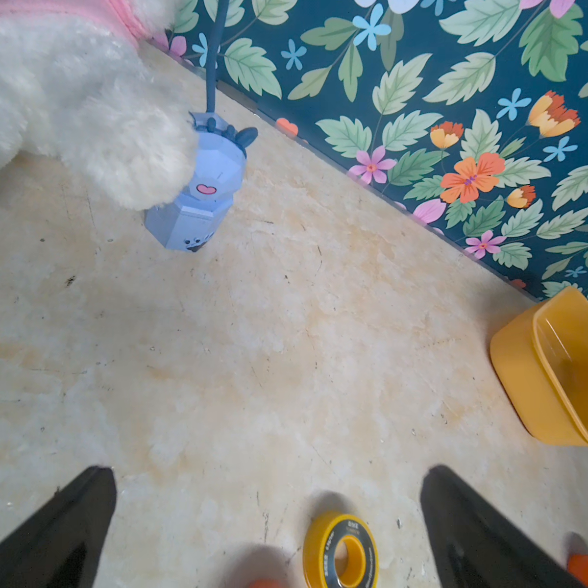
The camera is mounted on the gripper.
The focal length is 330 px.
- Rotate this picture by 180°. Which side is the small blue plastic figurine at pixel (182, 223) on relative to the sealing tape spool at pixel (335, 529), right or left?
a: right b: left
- a
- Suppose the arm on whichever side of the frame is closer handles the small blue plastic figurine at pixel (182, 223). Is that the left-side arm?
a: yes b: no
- a
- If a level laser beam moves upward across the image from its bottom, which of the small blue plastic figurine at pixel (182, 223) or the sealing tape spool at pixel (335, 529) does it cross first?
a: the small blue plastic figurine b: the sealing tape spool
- b
